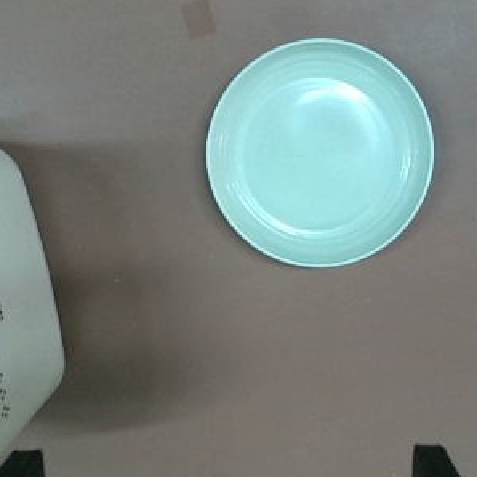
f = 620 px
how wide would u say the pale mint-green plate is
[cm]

20 cm

